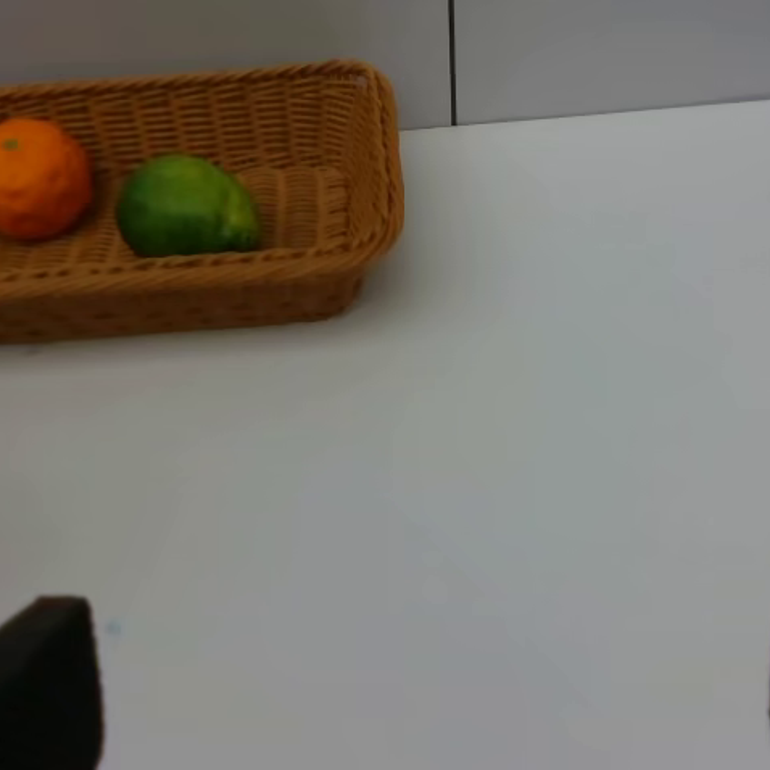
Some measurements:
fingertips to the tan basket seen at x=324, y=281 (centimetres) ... 42.1
